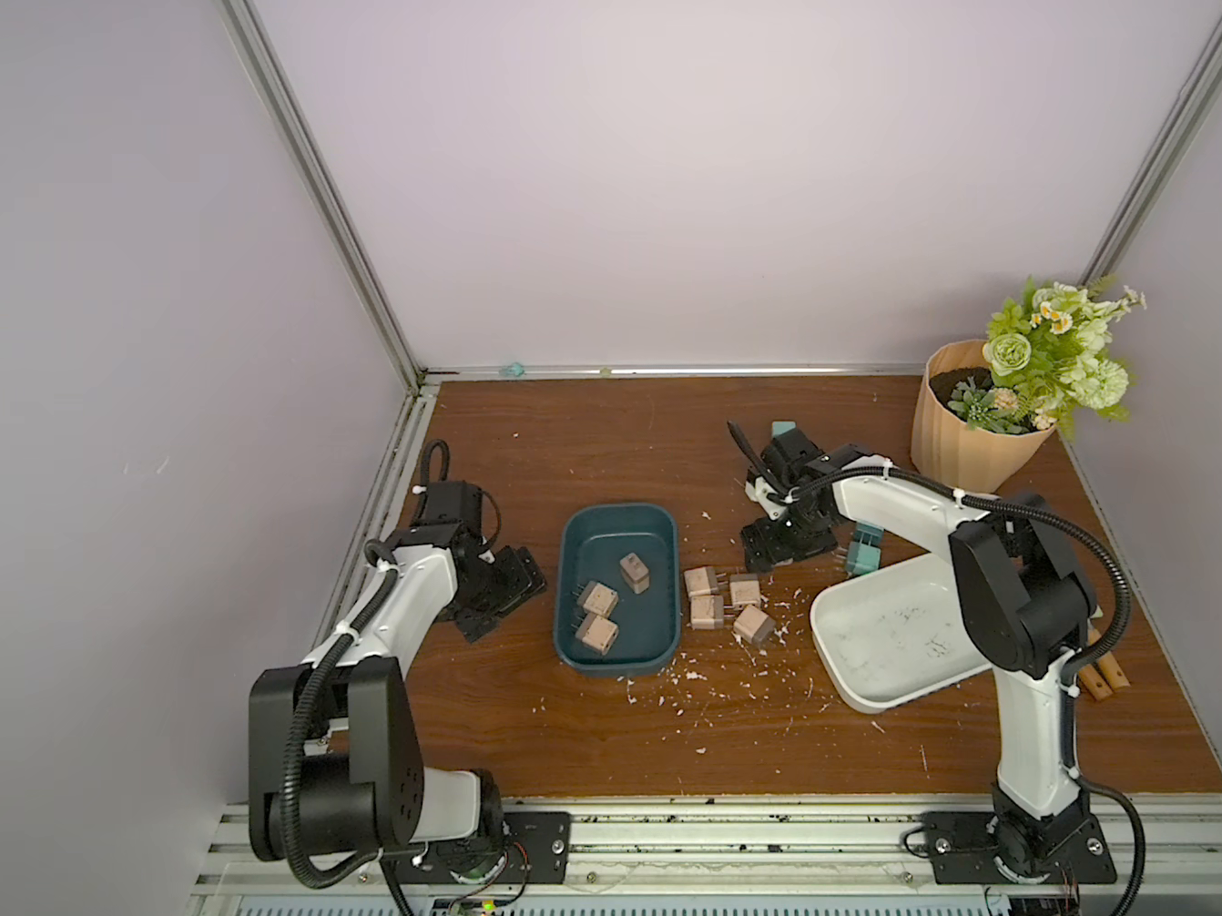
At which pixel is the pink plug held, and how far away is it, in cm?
(597, 596), 91.6 cm
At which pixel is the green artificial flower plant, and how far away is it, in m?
(1045, 353), 0.871 m
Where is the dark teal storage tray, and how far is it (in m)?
(595, 539), 0.995 m
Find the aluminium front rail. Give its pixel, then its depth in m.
(1199, 849), 0.757 m
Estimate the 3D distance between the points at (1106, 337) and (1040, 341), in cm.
7.6
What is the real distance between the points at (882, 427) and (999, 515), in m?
0.553
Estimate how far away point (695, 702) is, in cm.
85.2
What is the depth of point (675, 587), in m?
0.890
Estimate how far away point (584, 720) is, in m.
0.844
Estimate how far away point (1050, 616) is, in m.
0.539
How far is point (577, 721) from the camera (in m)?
0.841
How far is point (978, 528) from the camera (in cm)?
54.9
